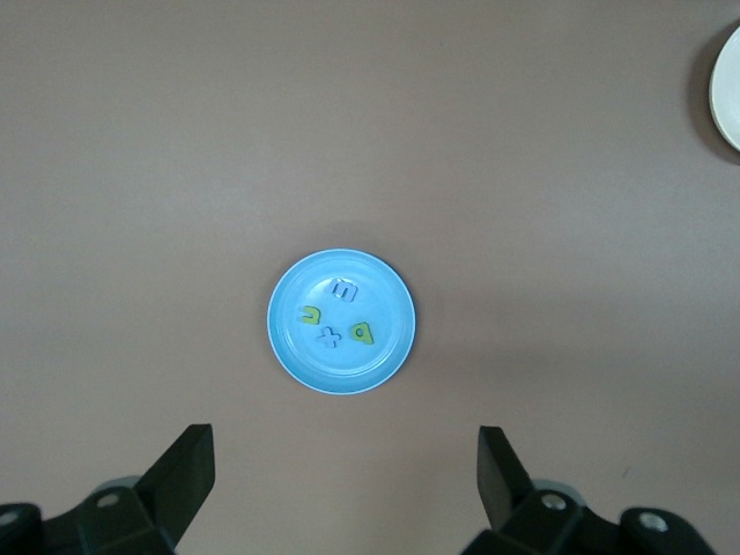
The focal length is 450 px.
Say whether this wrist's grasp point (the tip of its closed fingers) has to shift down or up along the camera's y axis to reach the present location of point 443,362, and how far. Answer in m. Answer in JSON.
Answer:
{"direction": "down", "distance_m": 0.050}

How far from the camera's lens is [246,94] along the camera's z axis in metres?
0.605

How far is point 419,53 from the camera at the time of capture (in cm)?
59.8

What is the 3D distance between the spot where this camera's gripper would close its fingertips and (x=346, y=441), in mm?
507

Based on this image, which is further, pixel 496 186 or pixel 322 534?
pixel 322 534

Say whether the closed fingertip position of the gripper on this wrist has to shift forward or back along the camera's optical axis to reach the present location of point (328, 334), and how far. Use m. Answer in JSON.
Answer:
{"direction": "forward", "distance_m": 0.459}

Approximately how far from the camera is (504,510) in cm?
11.9

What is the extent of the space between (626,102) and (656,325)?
0.310 metres

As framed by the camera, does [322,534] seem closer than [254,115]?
No

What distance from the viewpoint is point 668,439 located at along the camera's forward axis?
0.637 metres

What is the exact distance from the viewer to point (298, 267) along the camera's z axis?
1.971ft

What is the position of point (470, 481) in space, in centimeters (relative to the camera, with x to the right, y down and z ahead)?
(13.9, 28.8, 64.5)

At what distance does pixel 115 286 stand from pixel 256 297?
0.661ft

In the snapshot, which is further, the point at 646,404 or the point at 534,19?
the point at 646,404

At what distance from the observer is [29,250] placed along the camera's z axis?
24.65 inches

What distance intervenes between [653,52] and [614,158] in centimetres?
14.8

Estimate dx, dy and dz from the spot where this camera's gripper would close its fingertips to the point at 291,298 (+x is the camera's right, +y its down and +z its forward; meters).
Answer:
(-0.102, -0.040, 0.453)

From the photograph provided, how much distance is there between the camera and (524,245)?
0.617 metres

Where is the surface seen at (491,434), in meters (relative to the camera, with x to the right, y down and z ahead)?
(0.037, 0.048, 0.141)

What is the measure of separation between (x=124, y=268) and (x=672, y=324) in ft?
2.540

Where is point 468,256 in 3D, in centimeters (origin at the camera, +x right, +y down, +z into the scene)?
(13.1, -3.6, 61.9)

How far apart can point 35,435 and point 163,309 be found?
0.270 m

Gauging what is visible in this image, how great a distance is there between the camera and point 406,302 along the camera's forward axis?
604 mm

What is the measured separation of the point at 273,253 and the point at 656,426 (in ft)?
1.957

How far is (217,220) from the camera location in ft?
2.032
